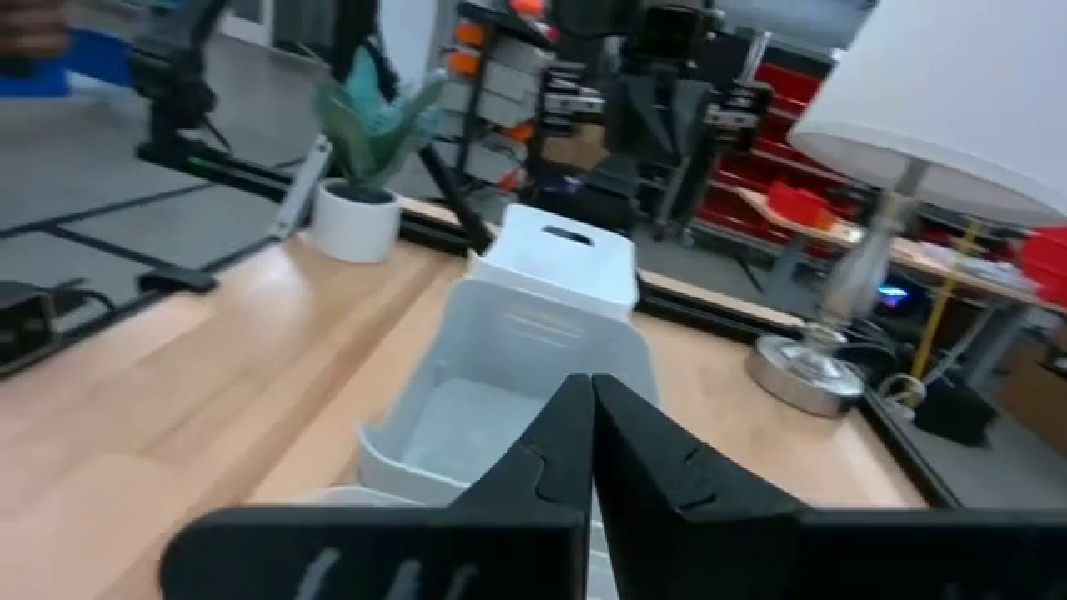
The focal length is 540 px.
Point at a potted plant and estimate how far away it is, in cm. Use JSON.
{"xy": [375, 127], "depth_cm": 57.0}
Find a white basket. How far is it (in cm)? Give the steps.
Position in the image: (554, 257)
Edge pixels: (496, 241), (635, 281)
Size in the image = √((635 − 496)² + (281 − 241)²) = 145 px
True size ≈ 13.1 cm
Depth = focal length × true size ÷ size in the image = 540 × 13.1 ÷ 145 = 48.8 cm
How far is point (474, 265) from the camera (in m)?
0.398
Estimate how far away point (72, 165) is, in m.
2.667
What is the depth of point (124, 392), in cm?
35.4
